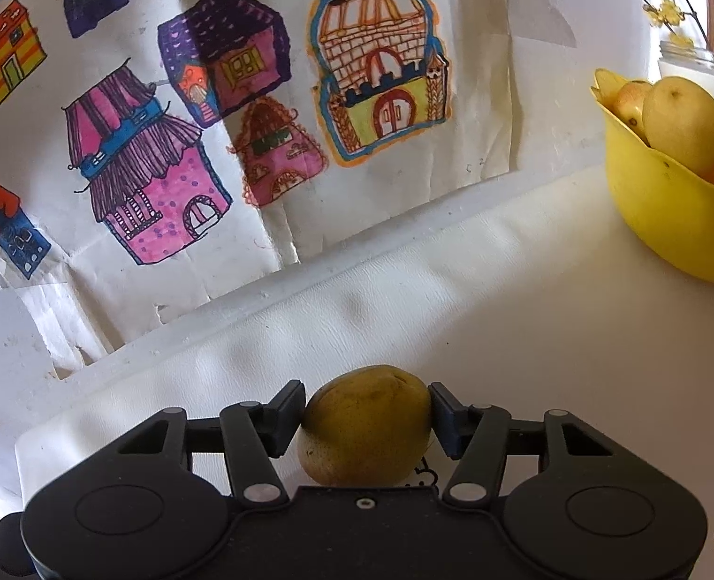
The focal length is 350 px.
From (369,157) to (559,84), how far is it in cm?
17.4

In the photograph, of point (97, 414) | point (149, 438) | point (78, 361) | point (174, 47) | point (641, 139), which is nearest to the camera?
point (149, 438)

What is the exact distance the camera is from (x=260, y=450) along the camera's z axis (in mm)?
71

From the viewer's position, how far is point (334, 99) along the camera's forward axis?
0.17 m

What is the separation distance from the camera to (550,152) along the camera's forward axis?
25.0 centimetres

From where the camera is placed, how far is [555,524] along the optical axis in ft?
0.13

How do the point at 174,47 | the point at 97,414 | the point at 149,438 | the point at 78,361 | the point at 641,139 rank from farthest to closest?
the point at 97,414 > the point at 78,361 > the point at 641,139 > the point at 174,47 > the point at 149,438

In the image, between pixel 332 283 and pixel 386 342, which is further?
pixel 332 283

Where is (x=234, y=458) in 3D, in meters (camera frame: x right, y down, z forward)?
(-0.027, 0.036, 0.067)

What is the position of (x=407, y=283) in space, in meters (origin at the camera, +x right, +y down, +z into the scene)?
(0.034, -0.004, 0.234)

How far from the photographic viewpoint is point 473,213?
25.9 centimetres

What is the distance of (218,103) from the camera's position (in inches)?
5.70

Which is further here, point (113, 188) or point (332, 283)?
point (332, 283)

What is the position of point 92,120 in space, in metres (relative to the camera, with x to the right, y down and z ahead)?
(-0.131, -0.086, 0.122)

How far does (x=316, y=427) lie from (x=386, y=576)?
0.270 feet

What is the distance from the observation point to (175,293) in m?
0.20

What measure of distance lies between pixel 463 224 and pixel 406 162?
0.246 feet

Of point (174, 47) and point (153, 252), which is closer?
point (174, 47)

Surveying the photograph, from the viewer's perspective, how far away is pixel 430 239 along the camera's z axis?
0.831 ft

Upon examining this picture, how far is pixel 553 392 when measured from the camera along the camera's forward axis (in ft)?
0.54

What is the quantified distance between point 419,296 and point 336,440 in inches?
5.20

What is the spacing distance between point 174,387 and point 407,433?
0.18 m

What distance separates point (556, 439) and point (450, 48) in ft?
0.67
